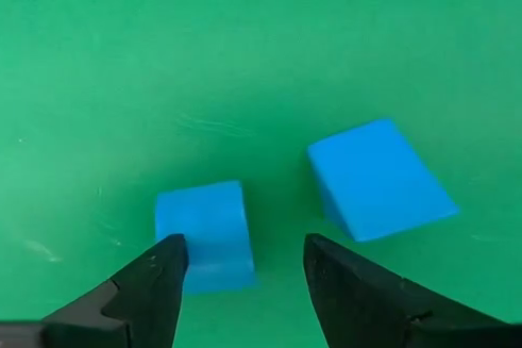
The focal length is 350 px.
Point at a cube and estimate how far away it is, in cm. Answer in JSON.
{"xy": [206, 233], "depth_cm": 9.6}
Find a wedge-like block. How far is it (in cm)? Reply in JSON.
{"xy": [379, 180], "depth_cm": 9.2}
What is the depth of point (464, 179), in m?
0.111
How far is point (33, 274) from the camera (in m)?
0.123
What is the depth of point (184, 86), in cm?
11.0
